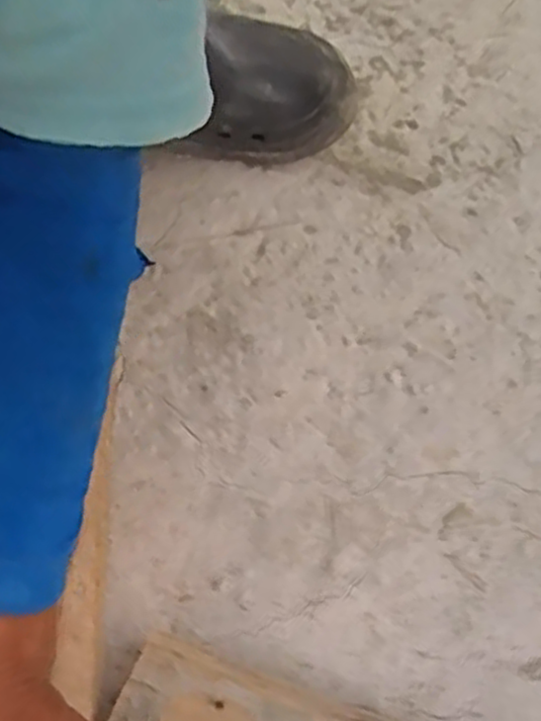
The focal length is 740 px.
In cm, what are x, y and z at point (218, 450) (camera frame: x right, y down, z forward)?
(-3.2, 5.6, 44.9)

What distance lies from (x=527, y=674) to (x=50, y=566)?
257mm

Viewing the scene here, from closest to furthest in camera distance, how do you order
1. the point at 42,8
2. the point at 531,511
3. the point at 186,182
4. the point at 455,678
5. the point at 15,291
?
1. the point at 42,8
2. the point at 15,291
3. the point at 455,678
4. the point at 531,511
5. the point at 186,182

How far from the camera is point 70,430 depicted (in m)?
0.306

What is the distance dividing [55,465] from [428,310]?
0.284m

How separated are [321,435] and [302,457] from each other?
0.019 meters

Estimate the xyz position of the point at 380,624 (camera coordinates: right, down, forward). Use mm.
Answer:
(61, 147, 394)

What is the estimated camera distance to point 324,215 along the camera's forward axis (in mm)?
533

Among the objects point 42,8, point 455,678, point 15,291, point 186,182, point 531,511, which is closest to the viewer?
point 42,8

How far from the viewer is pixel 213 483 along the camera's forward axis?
0.438 m

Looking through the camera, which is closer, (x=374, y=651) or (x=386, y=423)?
(x=374, y=651)

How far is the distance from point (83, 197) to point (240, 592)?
0.229 metres

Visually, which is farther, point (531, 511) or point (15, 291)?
point (531, 511)

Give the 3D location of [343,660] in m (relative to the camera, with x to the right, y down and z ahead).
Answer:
(0.040, 0.164, 0.385)

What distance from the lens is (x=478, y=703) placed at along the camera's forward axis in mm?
371

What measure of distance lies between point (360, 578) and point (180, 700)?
0.393ft

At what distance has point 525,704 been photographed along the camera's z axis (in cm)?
36.9

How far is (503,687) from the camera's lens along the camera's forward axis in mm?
374

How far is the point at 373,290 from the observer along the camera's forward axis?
50.5cm

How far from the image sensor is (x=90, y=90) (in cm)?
27.3

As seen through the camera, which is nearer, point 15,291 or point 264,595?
point 15,291

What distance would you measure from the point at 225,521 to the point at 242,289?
0.527 feet

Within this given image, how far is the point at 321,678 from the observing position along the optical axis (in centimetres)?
38.1
